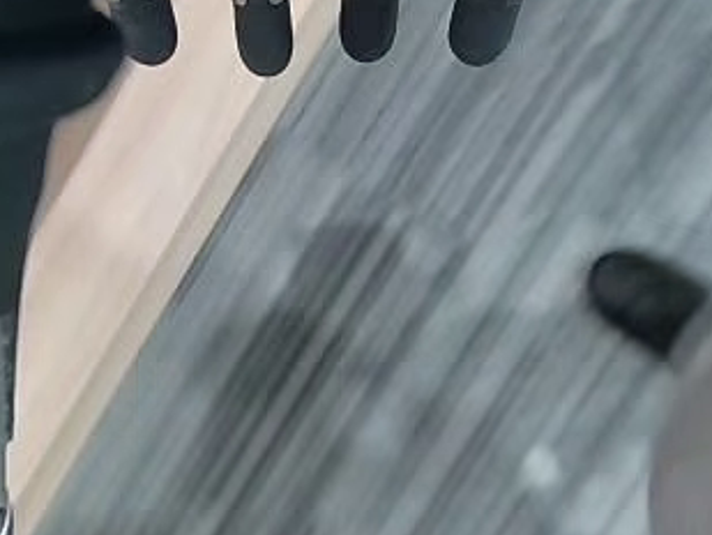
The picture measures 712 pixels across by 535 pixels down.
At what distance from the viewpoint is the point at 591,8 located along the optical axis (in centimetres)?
60.9

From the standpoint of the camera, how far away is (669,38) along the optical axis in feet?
1.975

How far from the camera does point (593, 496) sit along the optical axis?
59.3 cm

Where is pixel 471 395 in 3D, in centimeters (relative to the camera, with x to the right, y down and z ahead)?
(8.6, 9.8, 60.3)

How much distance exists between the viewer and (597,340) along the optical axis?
0.597 metres

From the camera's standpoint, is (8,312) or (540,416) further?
(540,416)

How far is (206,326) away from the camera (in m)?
0.622

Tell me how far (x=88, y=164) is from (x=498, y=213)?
335mm

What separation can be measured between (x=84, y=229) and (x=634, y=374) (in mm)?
438

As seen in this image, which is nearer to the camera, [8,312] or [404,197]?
[8,312]

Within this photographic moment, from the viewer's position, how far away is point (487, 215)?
1.997 feet

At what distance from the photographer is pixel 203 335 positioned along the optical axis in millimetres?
622

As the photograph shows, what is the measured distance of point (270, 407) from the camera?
61.5 cm

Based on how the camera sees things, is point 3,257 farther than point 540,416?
No

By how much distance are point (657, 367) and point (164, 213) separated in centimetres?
38.9

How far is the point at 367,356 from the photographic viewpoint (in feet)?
2.006

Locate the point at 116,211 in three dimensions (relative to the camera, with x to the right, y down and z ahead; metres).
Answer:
(-0.196, -0.046, 0.575)

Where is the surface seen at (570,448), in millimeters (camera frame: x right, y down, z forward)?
(155, 133, 596)

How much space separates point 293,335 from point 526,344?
18.1 centimetres

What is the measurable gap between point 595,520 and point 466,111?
0.322m

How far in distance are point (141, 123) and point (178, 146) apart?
3.7 cm
